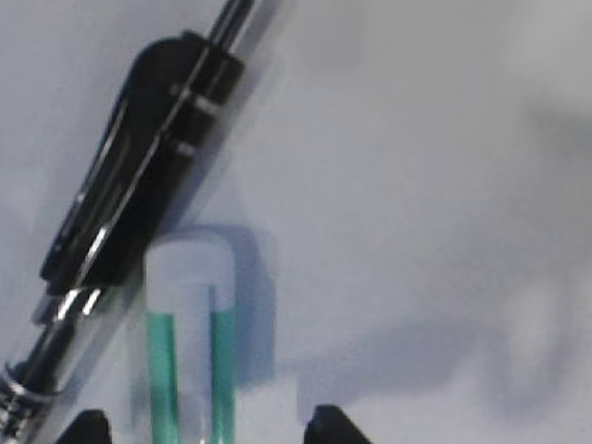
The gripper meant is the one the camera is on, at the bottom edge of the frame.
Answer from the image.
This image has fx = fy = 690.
In gripper coordinates, how is the green pen at column 192, row 439 offset from the fingertips? Reply in plain English.
0.2 centimetres left, 0.3 centimetres down and 0.1 centimetres forward from the fingertips.
